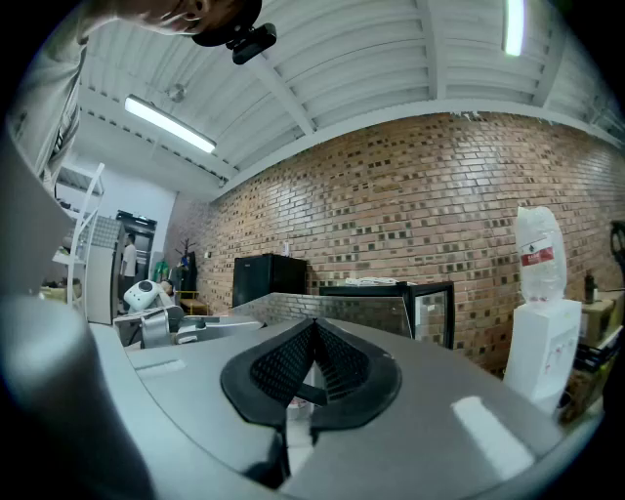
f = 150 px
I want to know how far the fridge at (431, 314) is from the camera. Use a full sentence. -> The distance between the lens and the fridge at (431, 314) is 54 cm.
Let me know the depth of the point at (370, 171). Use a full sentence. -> Seen from the camera, the point at (370, 171) lies at a depth of 107 cm.
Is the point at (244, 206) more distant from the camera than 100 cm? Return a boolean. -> True
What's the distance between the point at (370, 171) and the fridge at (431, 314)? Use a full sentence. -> The segment joining the point at (370, 171) and the fridge at (431, 314) has a length of 107 cm.
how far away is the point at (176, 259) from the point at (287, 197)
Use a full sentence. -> In the real scene, the point at (287, 197) and the point at (176, 259) are separated by 321 cm, point to point.
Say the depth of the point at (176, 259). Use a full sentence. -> The camera is separated from the point at (176, 259) by 265 cm.
